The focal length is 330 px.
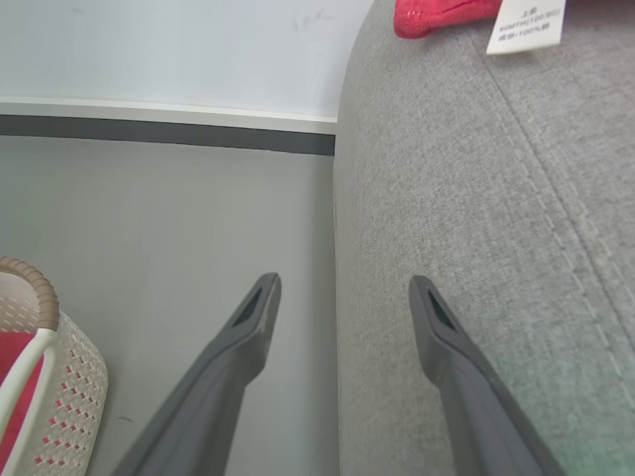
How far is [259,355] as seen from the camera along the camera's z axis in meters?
0.083

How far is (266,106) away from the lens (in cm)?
52.2

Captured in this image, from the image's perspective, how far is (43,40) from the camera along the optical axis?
452 millimetres

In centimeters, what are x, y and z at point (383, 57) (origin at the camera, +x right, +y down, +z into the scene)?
(4.0, -11.1, 20.1)

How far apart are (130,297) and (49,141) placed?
33.3 centimetres

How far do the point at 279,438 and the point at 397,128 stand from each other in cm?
31.6

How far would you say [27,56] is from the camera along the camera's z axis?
0.468m

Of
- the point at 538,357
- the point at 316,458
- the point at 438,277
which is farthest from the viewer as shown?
the point at 316,458

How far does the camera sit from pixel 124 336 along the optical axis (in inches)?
14.58

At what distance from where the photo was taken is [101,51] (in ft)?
1.525

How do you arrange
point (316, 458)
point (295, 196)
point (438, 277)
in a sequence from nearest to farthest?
1. point (438, 277)
2. point (316, 458)
3. point (295, 196)

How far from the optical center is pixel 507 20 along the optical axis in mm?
124

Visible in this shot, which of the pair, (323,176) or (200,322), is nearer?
(200,322)

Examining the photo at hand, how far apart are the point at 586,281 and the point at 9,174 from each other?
2.215 feet

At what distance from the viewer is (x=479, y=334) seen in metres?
0.085

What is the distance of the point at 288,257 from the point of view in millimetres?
453

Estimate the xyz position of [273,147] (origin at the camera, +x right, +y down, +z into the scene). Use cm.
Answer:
(-7.6, -15.5, 57.5)

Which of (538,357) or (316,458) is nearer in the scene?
(538,357)

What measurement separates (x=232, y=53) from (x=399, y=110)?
38.9cm

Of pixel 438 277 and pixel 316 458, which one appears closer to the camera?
pixel 438 277

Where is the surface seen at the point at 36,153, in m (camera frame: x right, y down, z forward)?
(-0.433, -0.129, 0.522)

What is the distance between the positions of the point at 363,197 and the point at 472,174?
0.074m

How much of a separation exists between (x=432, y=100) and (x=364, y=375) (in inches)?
4.88
